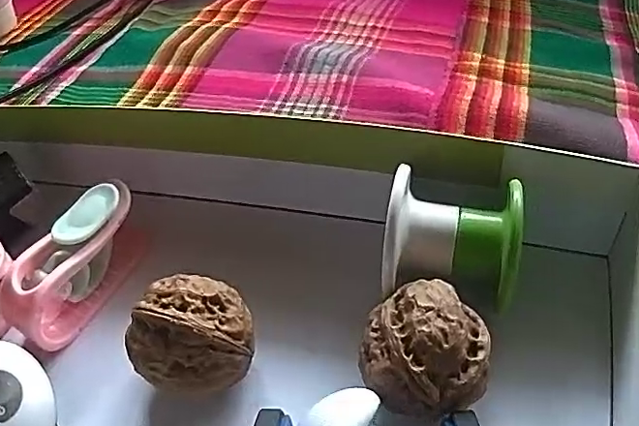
(1) Is the walnut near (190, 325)'s pixel column index in the image lower than the spool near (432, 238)'s?
Solution: yes
(2) With only rightward moves allowed in the camera's view, which of the spool or the walnut should be moved to close the gap between them?
Solution: the walnut
